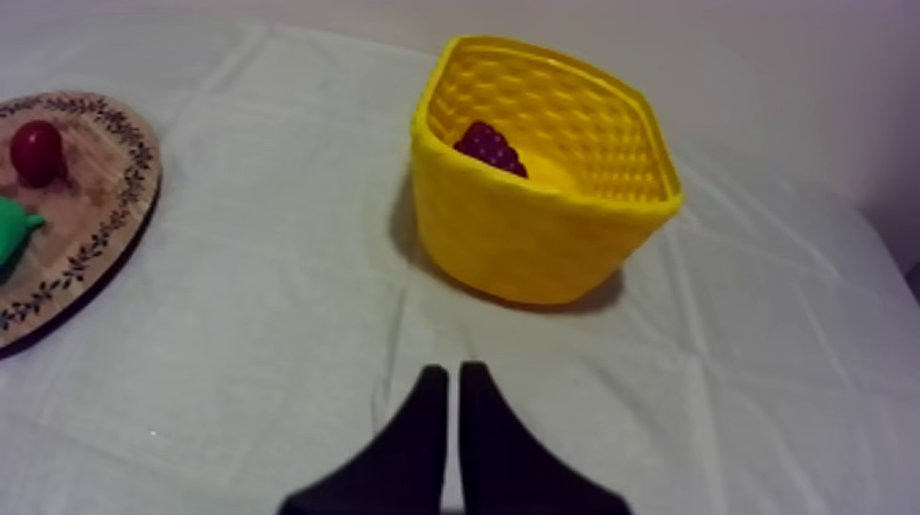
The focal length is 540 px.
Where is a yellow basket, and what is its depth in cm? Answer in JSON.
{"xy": [534, 240], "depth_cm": 30.6}
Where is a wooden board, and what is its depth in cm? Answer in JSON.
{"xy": [96, 206], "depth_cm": 31.0}
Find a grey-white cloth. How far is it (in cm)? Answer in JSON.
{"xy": [247, 343], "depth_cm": 28.5}
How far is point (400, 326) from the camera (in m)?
0.324
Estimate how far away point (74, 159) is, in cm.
33.8
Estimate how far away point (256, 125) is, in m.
0.426
